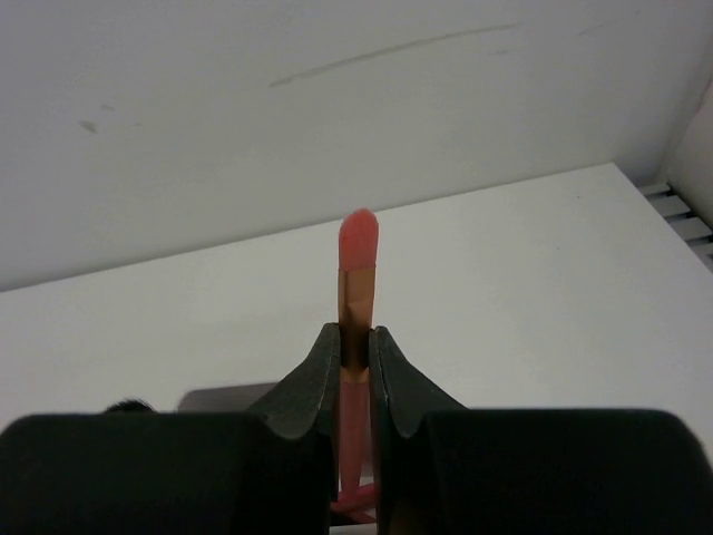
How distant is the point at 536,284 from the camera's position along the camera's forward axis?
13.28 inches

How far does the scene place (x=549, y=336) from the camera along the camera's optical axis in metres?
0.309

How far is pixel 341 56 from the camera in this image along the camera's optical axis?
11.85 inches

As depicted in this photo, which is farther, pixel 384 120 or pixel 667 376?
pixel 384 120

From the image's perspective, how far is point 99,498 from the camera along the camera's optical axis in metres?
0.030

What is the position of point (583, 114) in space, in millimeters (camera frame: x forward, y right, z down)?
(369, 186, -135)

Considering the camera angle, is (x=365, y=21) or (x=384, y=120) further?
(x=384, y=120)

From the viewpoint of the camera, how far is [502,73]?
32.9 centimetres

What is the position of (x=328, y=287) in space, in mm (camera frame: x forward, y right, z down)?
(358, -30, 11)

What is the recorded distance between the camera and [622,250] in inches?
13.73

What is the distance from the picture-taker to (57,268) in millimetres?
395

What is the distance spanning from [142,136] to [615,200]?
391 millimetres

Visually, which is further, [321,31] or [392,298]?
[392,298]

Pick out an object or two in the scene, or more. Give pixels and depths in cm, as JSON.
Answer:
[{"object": "back wall", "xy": [334, 89], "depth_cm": 31.8}, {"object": "pink-tipped pencil", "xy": [358, 240], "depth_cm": 13.8}, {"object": "pink pencil", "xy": [357, 279], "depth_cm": 14.0}]

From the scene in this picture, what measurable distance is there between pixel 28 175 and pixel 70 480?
387 mm

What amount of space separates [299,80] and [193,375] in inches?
8.90

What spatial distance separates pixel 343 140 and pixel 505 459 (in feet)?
1.113

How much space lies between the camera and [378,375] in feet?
0.335
